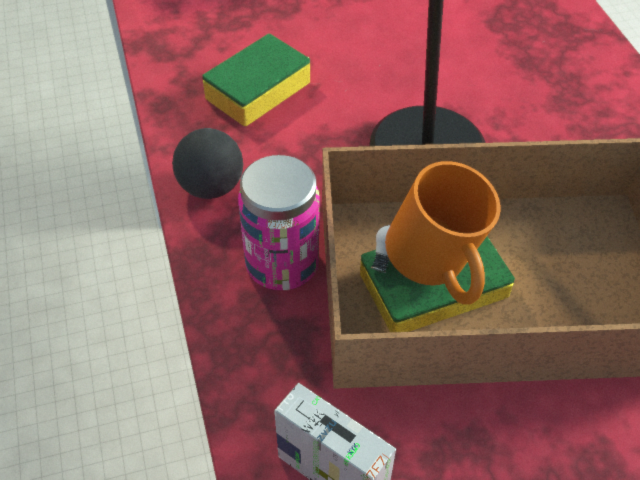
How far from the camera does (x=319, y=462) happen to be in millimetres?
586

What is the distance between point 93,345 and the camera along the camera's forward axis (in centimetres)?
139.4

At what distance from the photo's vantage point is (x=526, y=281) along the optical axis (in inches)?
28.98

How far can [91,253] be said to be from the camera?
1.515 m

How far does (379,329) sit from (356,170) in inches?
5.92

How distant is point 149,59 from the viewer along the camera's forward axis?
3.046 ft

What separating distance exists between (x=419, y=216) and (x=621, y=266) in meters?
0.238

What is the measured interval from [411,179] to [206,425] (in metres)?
0.292

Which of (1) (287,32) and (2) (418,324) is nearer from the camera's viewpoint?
(2) (418,324)

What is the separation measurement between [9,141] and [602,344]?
1.388 metres

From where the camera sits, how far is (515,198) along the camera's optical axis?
797mm

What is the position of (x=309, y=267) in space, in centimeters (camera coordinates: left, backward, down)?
(0.9, -71.8, 2.4)

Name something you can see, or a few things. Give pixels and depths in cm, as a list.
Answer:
- jar (279, 221): 65.8 cm
- sponge (256, 79): 85.7 cm

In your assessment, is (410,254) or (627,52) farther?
(627,52)

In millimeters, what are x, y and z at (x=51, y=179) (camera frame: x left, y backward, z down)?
(529, -1629, -119)

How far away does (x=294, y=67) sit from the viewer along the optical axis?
869mm

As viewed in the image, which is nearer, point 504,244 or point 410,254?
point 410,254

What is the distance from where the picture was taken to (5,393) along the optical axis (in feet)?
4.387
